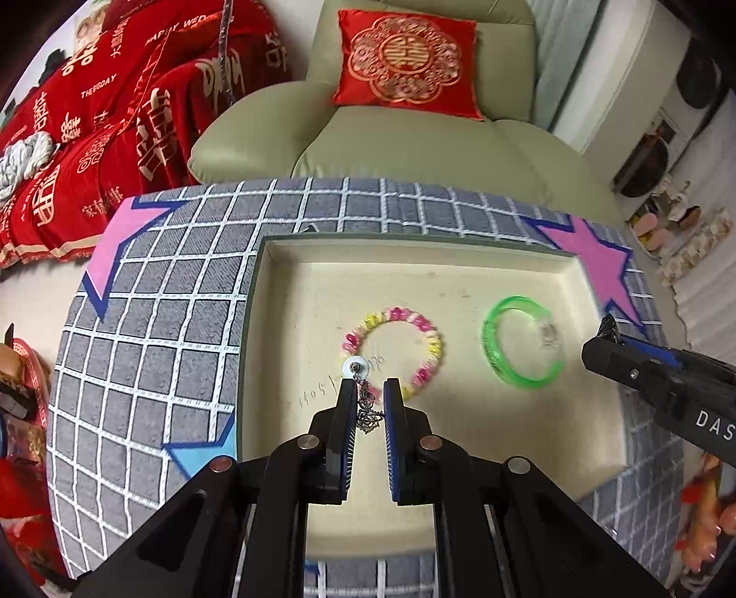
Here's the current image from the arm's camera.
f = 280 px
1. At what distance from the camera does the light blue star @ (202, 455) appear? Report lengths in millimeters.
151 mm
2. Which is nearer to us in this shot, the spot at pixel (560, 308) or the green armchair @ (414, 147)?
the spot at pixel (560, 308)
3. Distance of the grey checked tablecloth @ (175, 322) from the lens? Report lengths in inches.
7.5 in
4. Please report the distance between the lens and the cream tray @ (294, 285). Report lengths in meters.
0.212 m
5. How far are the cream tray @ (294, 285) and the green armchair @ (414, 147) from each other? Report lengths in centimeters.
44.1 cm
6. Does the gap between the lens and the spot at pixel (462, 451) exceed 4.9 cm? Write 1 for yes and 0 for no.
1
